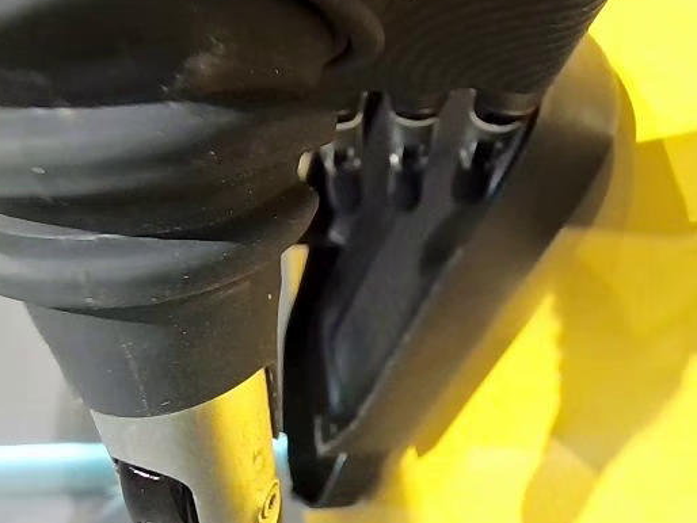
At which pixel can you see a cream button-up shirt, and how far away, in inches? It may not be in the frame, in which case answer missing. missing
How far is the point at x=261, y=48 from where the picture was taken? 1.8 in
Locate any housing and estimate the distance from the camera (inches). It may not be in the frame, in which case answer missing. x=471, y=309, 5.2 in
Estimate the true distance between the point at x=639, y=171 and the point at x=515, y=229. 1.7 in
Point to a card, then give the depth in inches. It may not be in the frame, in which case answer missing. missing
